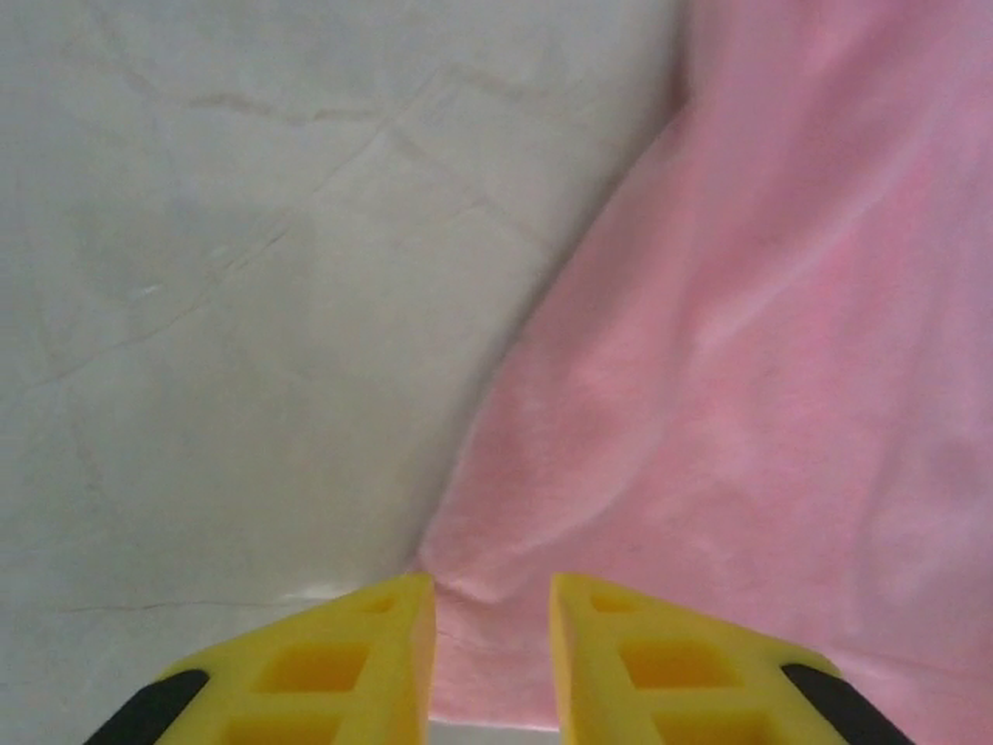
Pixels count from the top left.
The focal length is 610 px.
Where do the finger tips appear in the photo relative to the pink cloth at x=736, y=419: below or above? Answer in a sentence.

In the photo, the finger tips are below the pink cloth at x=736, y=419.

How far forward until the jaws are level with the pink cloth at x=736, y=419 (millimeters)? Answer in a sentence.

Only counting the approach direction, the pink cloth at x=736, y=419 is forward of the fingertip plane by 55 mm.

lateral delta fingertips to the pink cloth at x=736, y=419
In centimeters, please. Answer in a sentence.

Taken left-right from the claw, the pink cloth at x=736, y=419 is located 5.8 cm to the right.

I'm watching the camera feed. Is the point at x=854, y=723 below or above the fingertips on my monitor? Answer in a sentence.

The point at x=854, y=723 appears below the fingertips in the 2D image.

